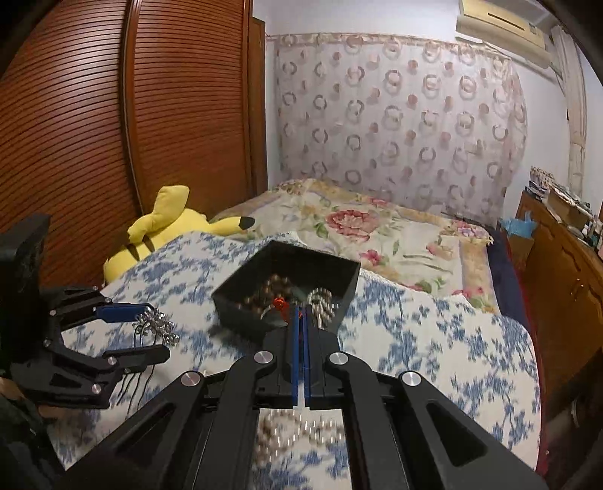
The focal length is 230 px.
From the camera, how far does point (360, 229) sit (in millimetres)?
1053

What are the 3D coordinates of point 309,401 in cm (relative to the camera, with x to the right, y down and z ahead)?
(0.3, 4.8, 6.5)

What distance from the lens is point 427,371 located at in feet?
0.67

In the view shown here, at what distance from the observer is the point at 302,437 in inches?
6.29

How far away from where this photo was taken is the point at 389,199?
195.2 centimetres

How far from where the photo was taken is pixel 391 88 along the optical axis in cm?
142.8

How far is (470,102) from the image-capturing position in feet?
3.79

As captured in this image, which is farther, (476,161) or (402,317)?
(476,161)

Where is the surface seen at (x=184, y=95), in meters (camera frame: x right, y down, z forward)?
(-0.506, -0.694, 0.749)

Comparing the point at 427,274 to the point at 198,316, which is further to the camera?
the point at 427,274

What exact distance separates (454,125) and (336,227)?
142.8 cm

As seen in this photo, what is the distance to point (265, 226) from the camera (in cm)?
100.5

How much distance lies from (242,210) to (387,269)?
716 mm

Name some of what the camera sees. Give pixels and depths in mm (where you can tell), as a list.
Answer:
- floral cover (377, 234): 1025 mm
- slatted wardrobe (113, 132)
- box (241, 317): 224 mm

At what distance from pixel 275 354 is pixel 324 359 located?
0.73 inches

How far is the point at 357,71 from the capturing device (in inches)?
57.61

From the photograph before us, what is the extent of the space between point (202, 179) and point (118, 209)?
0.46 m
